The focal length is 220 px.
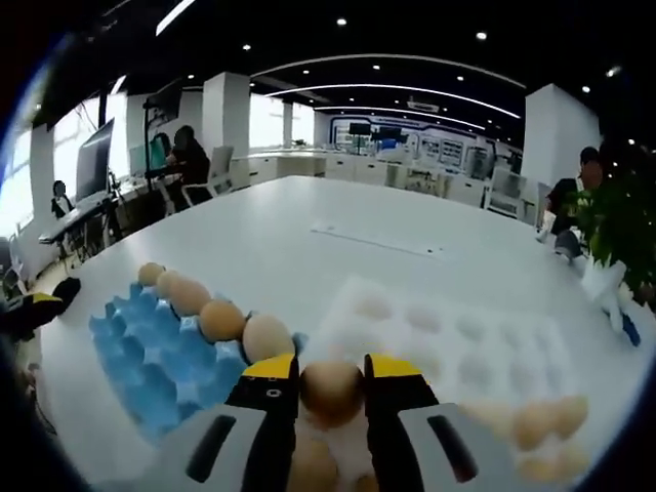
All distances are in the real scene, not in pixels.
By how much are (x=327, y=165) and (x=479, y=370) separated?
9.601 feet

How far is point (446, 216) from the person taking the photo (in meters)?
0.60

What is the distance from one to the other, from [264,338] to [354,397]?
0.274 ft

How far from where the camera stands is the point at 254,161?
3.17 metres

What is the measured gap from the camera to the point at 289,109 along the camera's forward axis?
18.763ft

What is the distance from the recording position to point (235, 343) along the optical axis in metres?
0.15

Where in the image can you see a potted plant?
(615, 220)

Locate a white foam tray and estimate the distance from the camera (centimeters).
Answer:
(482, 343), 15.6 centimeters

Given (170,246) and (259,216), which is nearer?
(170,246)

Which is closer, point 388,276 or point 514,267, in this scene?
point 388,276

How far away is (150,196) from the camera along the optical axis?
1.52 meters

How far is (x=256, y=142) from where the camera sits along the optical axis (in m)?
5.40

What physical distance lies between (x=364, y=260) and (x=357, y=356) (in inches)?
8.26

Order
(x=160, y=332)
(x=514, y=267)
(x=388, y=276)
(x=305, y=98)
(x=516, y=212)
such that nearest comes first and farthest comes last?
(x=160, y=332)
(x=388, y=276)
(x=514, y=267)
(x=516, y=212)
(x=305, y=98)

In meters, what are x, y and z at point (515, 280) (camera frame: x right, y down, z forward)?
(0.355, 0.050, 0.306)

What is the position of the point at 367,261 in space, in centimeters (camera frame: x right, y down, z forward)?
(5.8, 1.2, 34.6)

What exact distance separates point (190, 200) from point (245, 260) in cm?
196.3

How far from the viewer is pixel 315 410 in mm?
87

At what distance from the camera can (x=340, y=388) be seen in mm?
89
